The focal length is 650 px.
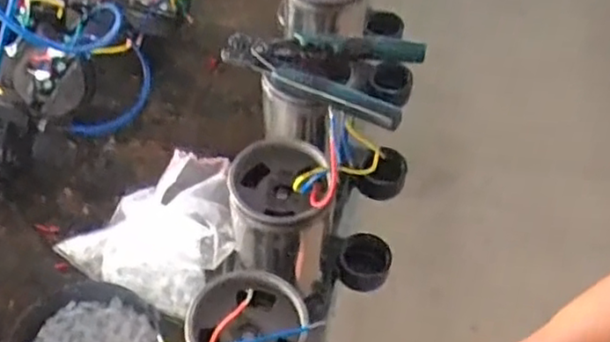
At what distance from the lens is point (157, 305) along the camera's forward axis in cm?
64.1

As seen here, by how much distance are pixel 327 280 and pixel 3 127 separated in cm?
38.1

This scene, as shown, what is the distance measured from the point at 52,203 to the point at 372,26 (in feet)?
1.512

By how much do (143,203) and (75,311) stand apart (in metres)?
0.127

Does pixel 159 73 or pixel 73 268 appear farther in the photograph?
pixel 159 73

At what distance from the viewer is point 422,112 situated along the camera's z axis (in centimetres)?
162.4

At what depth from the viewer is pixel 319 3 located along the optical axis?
0.698 m

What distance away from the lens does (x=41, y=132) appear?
0.750m

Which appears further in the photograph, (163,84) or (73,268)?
(163,84)

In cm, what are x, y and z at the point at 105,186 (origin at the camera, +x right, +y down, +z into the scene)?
(-23.0, 2.0, 74.4)

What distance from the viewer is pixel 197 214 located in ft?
2.007

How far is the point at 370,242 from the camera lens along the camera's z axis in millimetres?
691

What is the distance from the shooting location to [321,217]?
53.0 cm

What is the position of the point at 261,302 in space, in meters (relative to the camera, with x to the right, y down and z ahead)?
(-0.034, 0.103, 0.495)

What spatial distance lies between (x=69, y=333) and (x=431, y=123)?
1195 mm

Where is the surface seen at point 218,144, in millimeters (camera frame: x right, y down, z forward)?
(-107, -30, 804)

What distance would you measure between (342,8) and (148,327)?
14.91 inches

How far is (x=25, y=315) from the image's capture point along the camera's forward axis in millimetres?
631

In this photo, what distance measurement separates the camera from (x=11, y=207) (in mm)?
713

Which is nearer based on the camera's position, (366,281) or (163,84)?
(366,281)

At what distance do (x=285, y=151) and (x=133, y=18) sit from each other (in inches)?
16.47
